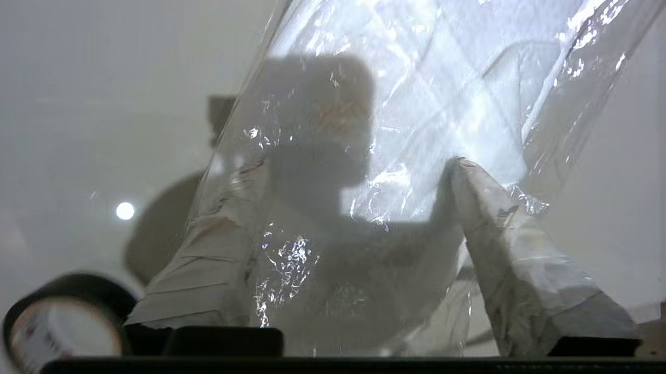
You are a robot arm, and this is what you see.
Q: I'm wondering how far the point at (179, 71) is from the point at (126, 245). I need it in inches. Use a full sentence.
A: The segment joining the point at (126, 245) and the point at (179, 71) has a length of 8.2 in.
Q: depth of the point at (126, 245)
I need it in inches. Use a full sentence.
A: The camera sees the point at (126, 245) at a depth of 14.9 in.
Q: How far from the camera would you say the point at (76, 257) is? I need it in inches. Use a full sentence.
A: From where the picture was taken, the point at (76, 257) is about 15.1 in away.
Q: The point at (624, 145): more than 30 in from the lens or not? (yes/no)
A: No.
Q: Which is at less depth: the point at (179, 71) or the point at (137, 263)? Use a full sentence.
A: Comparing the point at (179, 71) with the point at (137, 263), the nearer to the camera is the point at (179, 71).
